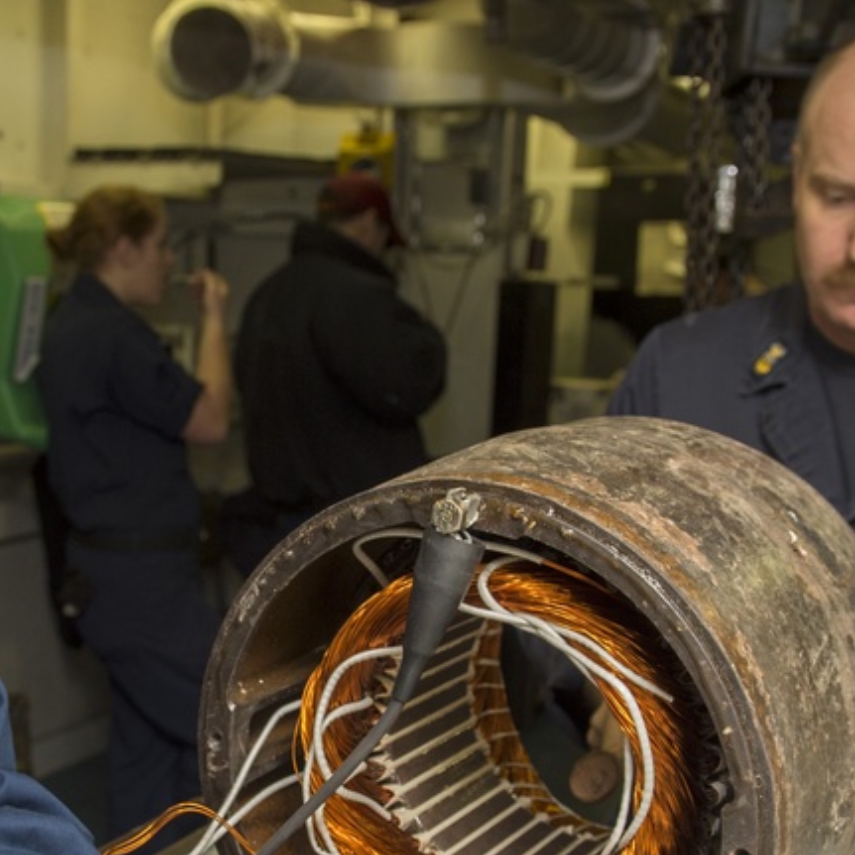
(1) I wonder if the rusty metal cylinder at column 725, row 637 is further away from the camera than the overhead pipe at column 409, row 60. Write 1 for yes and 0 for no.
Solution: 0
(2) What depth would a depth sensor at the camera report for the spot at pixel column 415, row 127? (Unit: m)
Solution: ~3.45 m
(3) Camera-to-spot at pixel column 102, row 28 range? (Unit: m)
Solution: ~3.62 m
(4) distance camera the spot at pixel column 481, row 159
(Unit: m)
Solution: ~3.40 m
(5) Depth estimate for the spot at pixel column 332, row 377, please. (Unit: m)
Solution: ~3.00 m
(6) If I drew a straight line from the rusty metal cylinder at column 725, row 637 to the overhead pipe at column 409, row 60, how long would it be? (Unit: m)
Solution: ~2.40 m
